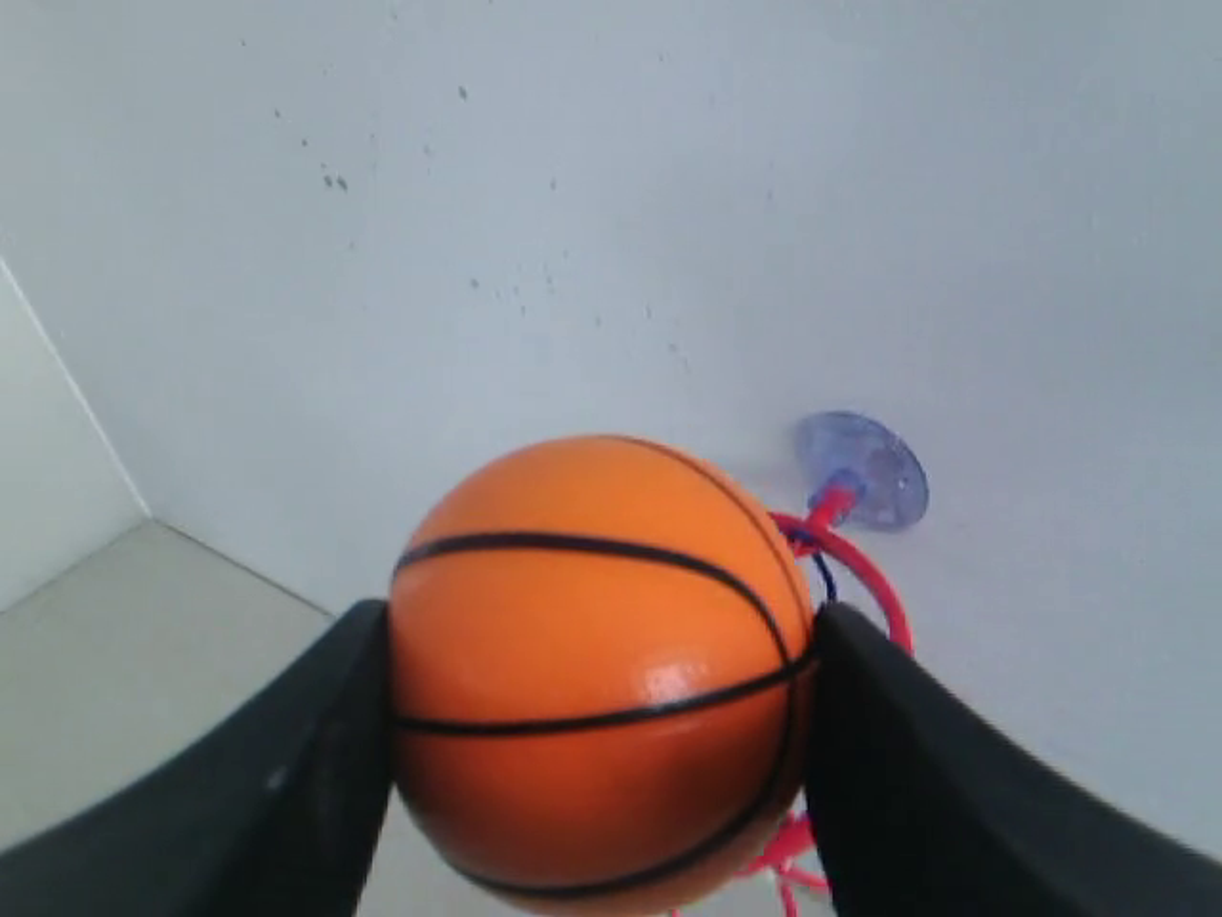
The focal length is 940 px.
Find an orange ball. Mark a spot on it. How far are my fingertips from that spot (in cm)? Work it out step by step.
Where the fingertips would meet: at (604, 669), depth ≈ 12.0 cm
Orange ball: at (604, 612), depth ≈ 9.8 cm
Ahead = object depth − fingertip depth = 9.8 − 12.0 = -2.2 cm
Right of the fingertips ≈ 0.0 cm
Down from the fingertips ≈ -1.2 cm
Distance = √(ahead² + right² + down²) = √((-2.2)² + 0.0² + (-1.2)²) = 2.5 cm
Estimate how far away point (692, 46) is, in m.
0.232
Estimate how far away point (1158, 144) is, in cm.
17.9
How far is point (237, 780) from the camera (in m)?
0.077
